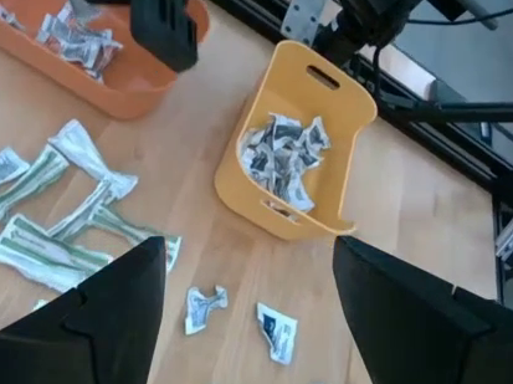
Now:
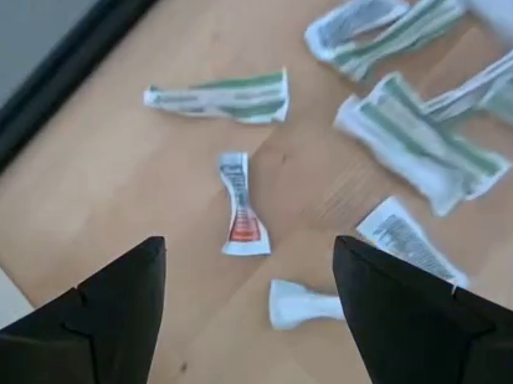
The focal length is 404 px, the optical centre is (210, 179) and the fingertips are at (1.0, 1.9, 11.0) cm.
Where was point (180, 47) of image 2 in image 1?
out of view
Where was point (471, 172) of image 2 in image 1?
[91, 268]
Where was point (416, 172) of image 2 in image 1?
[53, 277]
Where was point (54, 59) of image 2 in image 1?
out of view
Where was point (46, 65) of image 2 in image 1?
out of view
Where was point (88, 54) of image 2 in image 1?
out of view
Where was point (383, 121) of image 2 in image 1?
[19, 247]
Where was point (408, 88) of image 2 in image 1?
[31, 222]
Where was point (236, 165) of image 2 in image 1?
out of view
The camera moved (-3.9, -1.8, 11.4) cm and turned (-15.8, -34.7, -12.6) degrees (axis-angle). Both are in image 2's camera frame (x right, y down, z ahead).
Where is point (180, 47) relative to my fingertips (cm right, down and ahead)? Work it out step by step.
In image 1: out of view, so can't triangulate
Depth ~ 25.4 cm
Right of the camera = (x - centre x) * depth / focal length = (180 - 210) * 25.4 / 404 = -1.9 cm
Down from the camera = (y - centre y) * depth / focal length = (47 - 179) * 25.4 / 404 = -8.3 cm
Offset = (right, down, depth) - fingertips = (-1.9, -8.3, 25.4) - (1.0, 1.9, 11.0) = (-2.9, -10.2, 14.4) cm
Would closing now pinch that exact spot? no
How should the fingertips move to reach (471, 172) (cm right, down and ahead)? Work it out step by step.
In image 1: (91, 268)
Lens distortion: small
With the camera's turn undone = (91, 268) rotated by (15.8, 34.7, 12.6) degrees = (339, 153)
Disparity in x = 339 - 471 = -132 px
Pixels from centre = 339 - 210 = 129 px
Depth = (focal length * move right - pixels from centre * move ahead) / disparity = (404 * (-3.9) - 129 * 11.4) / (-132) = (-1575.6 - 1470.6) / (-132) = -3046.2 / (-132) = 23.1 cm
Right of the camera ~ 15.1 cm
Down from the camera ~ -0.4 cm
Offset = (right, down, depth) - fingertips = (15.1, -0.4, 23.1) - (1.0, 1.9, 11.0) = (14.1, -2.3, 12.1) cm
Would closing now pinch that exact spot? no
